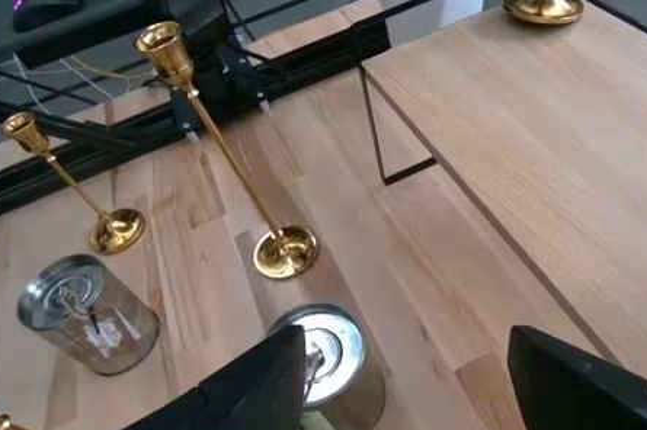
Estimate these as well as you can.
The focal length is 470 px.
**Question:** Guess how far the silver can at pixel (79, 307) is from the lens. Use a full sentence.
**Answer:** The silver can at pixel (79, 307) sits 380 millimetres from the camera.

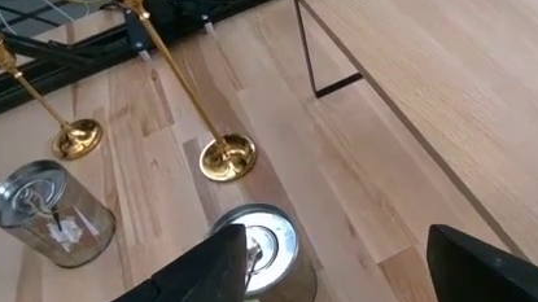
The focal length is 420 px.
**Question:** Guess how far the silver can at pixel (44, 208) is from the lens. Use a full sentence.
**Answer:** The silver can at pixel (44, 208) sits 379 millimetres from the camera.

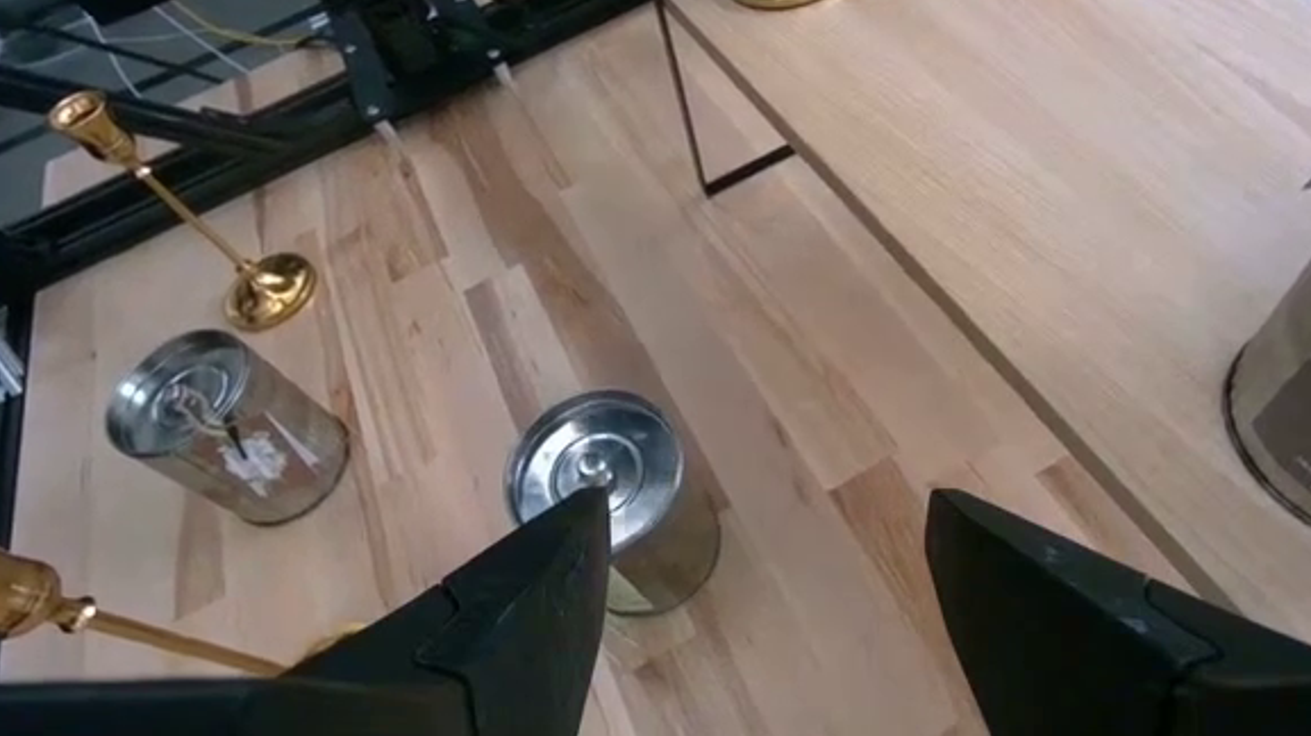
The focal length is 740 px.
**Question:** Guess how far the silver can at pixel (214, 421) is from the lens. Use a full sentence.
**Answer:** The silver can at pixel (214, 421) sits 356 millimetres from the camera.

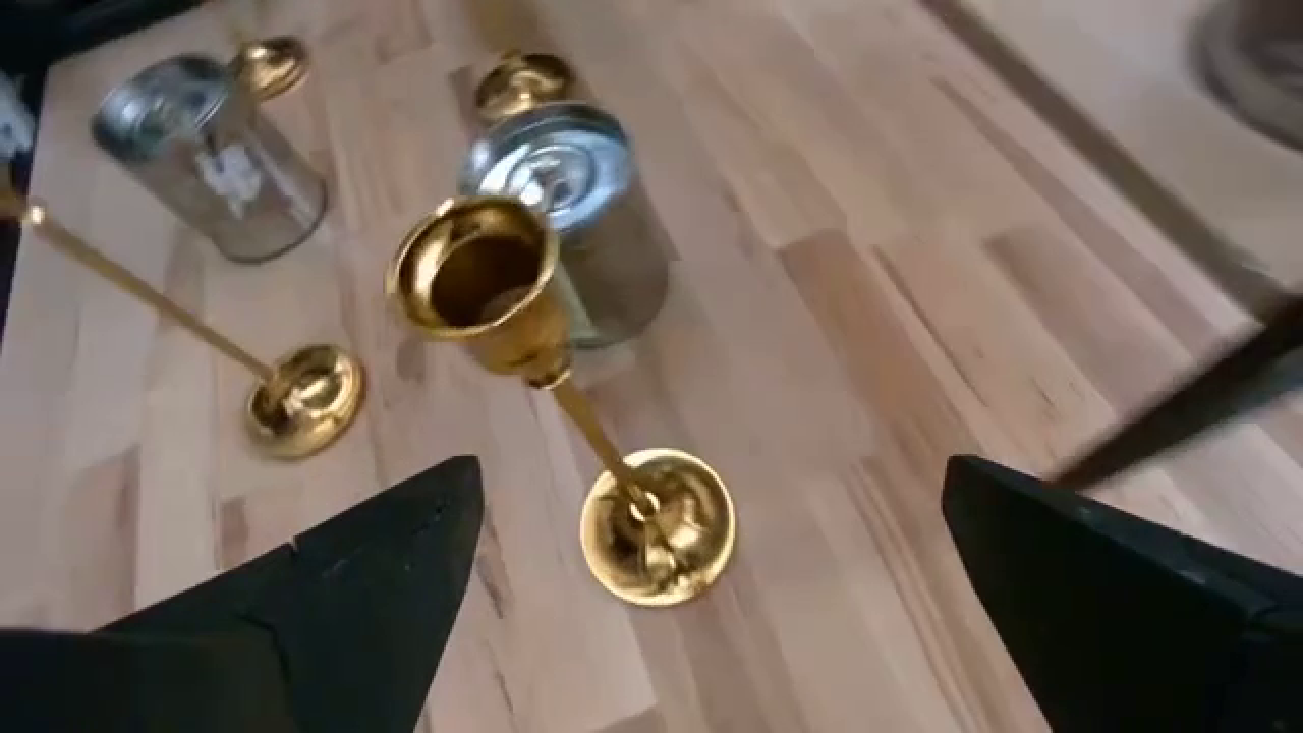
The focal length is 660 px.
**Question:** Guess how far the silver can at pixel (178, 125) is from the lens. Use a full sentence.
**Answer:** The silver can at pixel (178, 125) sits 334 millimetres from the camera.

